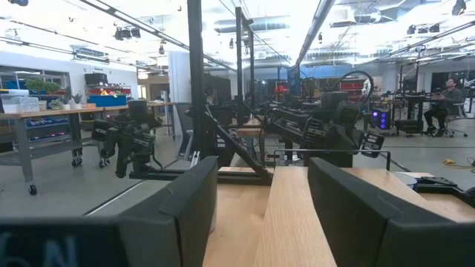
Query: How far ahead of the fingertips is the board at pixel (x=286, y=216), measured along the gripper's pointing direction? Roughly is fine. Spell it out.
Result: thirteen centimetres
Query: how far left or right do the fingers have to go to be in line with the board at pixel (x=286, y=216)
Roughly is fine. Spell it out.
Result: four centimetres right
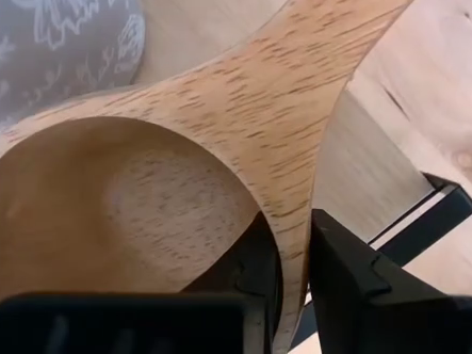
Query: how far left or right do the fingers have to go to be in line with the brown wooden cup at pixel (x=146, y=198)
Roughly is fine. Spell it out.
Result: five centimetres left
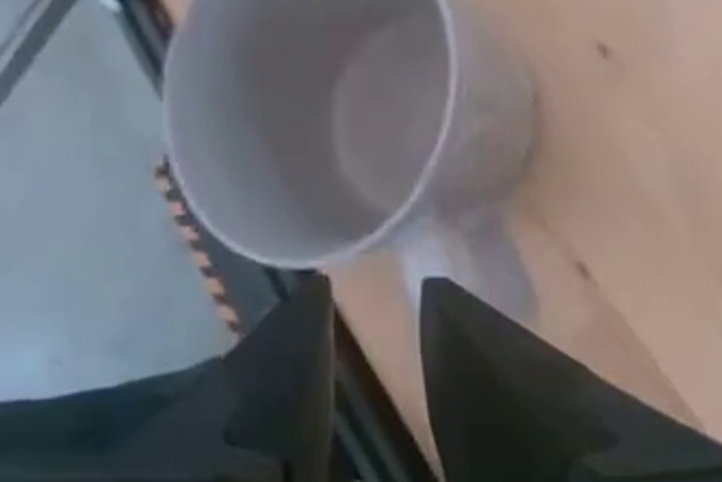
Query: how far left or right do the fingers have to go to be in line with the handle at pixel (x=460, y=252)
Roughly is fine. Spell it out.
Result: four centimetres right
